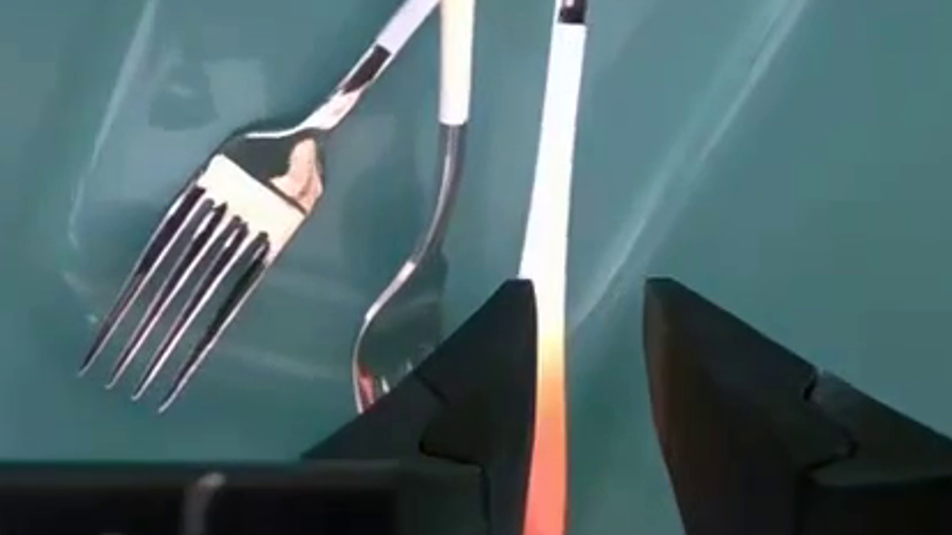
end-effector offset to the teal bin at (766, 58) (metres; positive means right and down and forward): [+0.040, -0.023, +0.062]
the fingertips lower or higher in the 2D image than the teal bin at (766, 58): lower
